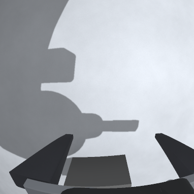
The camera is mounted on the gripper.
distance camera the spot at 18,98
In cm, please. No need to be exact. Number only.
14

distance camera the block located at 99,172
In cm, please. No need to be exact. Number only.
12

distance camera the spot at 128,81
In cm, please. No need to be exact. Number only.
13

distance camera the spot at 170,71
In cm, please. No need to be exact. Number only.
12

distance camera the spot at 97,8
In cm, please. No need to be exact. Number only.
11

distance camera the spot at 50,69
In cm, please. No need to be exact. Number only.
13

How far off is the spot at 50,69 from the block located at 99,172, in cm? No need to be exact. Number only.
13

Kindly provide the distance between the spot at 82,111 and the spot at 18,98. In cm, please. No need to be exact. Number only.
9

